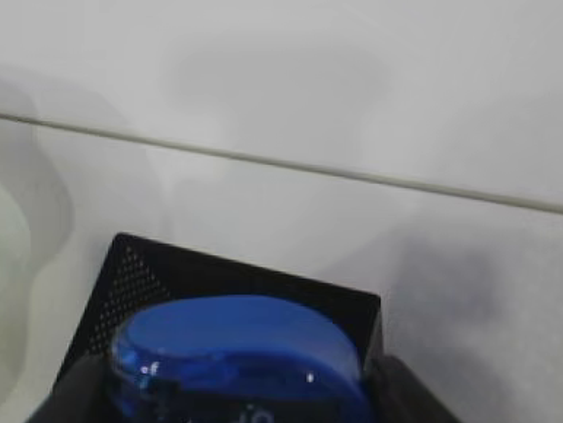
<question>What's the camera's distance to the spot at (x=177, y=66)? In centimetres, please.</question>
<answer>34.1 centimetres</answer>
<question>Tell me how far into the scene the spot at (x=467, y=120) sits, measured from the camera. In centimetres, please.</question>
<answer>30.5 centimetres</answer>
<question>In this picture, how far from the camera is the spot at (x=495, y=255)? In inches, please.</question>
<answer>11.0 inches</answer>
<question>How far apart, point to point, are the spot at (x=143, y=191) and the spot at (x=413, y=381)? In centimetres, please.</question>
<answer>22.7 centimetres</answer>
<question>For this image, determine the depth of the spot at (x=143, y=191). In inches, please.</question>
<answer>12.5 inches</answer>
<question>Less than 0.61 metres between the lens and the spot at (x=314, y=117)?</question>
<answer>yes</answer>
